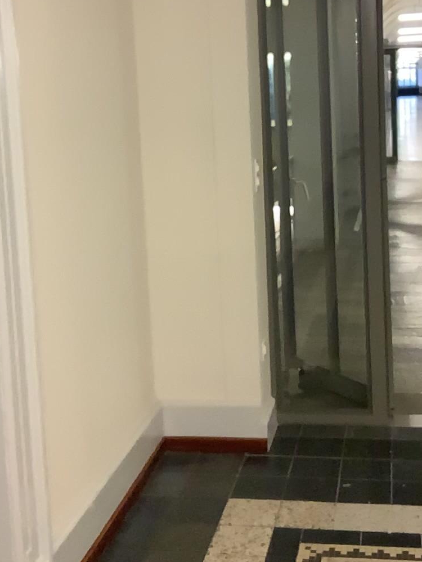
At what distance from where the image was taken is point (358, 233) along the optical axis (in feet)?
13.1

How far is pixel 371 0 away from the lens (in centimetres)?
382

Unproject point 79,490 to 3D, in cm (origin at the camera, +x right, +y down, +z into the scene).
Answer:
(-41, 65, 293)

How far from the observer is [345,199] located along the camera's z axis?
13.1 feet

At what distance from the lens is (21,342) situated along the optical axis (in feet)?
8.17

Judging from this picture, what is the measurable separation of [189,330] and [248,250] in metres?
0.45

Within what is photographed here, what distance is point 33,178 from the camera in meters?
2.68

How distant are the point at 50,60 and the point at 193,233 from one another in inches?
47.5

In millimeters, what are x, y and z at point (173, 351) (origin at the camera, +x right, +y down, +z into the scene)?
(-164, 299, 3953)

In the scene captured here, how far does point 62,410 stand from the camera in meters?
2.87

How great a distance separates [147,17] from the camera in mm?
3647

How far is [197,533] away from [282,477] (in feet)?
1.69

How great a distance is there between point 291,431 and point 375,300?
0.69 metres

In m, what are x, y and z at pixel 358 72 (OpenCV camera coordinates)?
(0.64, -0.90, 3.82)

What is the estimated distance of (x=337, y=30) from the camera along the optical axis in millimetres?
3859

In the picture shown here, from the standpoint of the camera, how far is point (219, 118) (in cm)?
370
